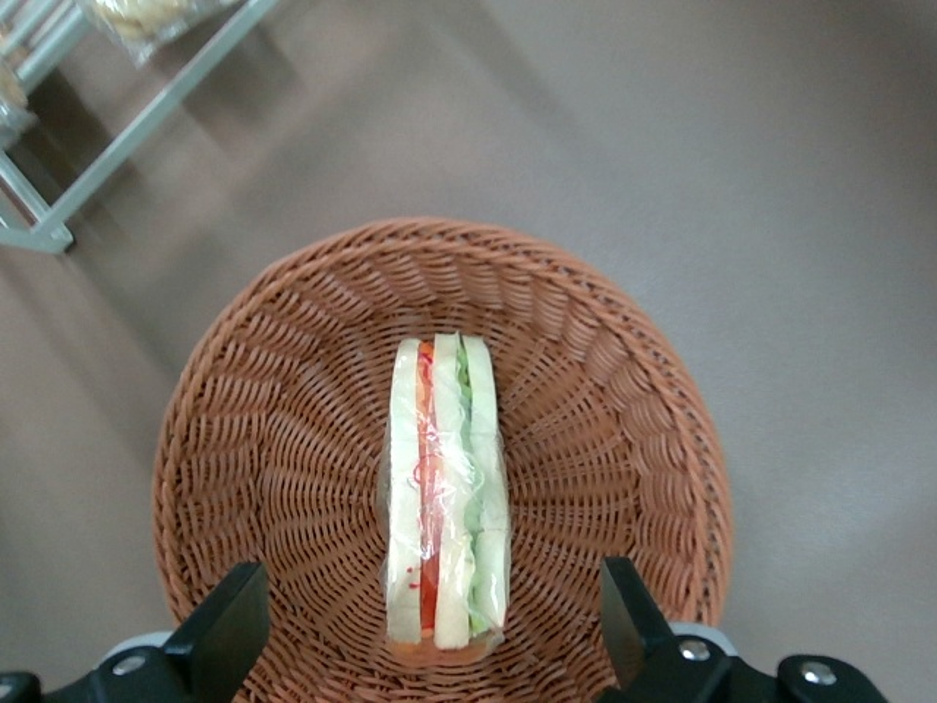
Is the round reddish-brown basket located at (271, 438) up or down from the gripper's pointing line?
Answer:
down
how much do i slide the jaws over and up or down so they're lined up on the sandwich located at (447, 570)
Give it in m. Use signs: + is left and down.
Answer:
-0.003, 0.037
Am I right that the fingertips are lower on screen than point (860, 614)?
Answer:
no
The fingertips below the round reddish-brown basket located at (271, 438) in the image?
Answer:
yes
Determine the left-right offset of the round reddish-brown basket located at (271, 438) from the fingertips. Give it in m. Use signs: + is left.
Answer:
0.109
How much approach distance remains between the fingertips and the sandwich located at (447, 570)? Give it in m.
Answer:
0.049
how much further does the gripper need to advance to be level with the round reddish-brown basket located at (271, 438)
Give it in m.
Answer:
0.179
